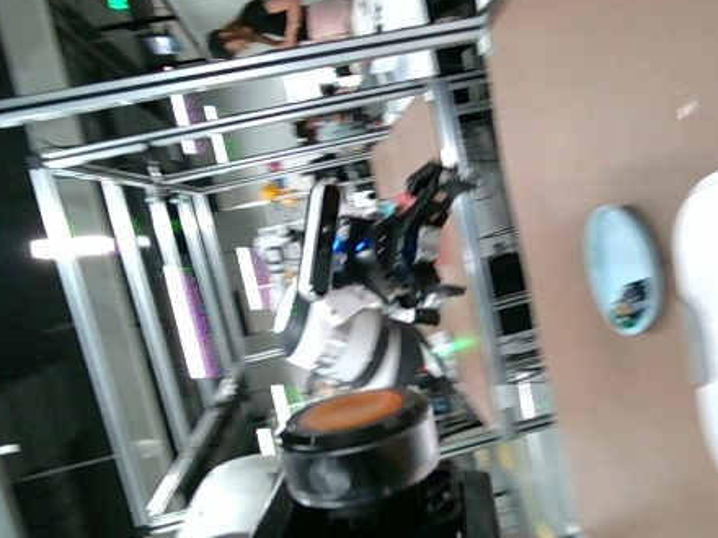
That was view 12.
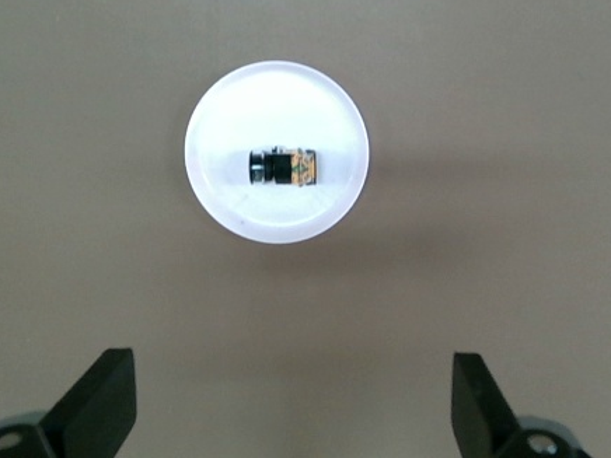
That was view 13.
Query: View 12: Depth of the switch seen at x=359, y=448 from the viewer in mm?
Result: 129 millimetres
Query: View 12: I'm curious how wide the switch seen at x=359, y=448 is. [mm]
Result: 33 millimetres
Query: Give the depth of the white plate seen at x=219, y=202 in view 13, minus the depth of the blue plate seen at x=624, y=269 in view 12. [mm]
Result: -323 millimetres
